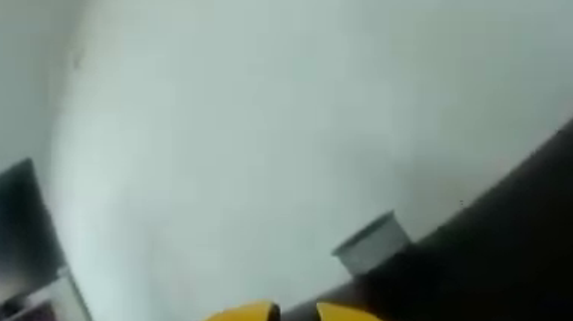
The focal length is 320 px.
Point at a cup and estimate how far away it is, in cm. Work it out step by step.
Location: (371, 240)
Edges: (342, 264), (402, 226)
Size in pixels = sqrt((402 - 342)**2 + (264 - 226)**2) = 71 px
Physical size ~ 7.9 cm
Depth = focal length * physical size / size in pixels = 320 * 7.9 / 71 = 35.6 cm
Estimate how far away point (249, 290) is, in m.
0.871
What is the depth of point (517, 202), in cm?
31.6
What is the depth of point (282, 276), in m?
0.788
